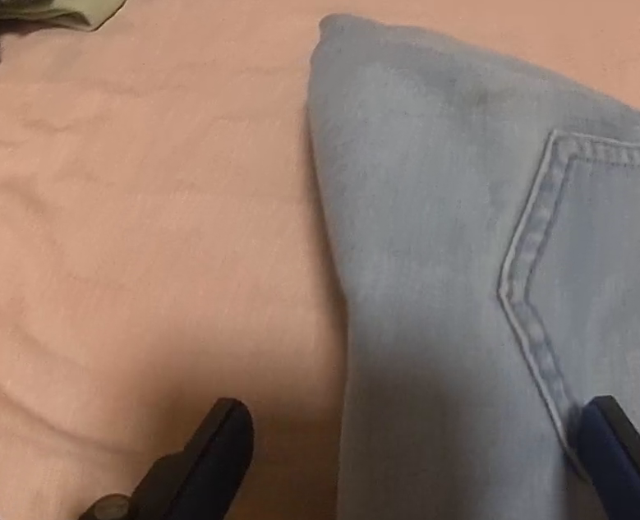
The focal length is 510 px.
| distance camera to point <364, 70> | 0.140 m |
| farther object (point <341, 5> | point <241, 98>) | point <341, 5> |
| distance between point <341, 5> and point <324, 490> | 0.192 m |
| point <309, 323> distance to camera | 0.128 m |
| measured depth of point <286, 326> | 0.128 m |
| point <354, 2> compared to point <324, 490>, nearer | point <324, 490> |
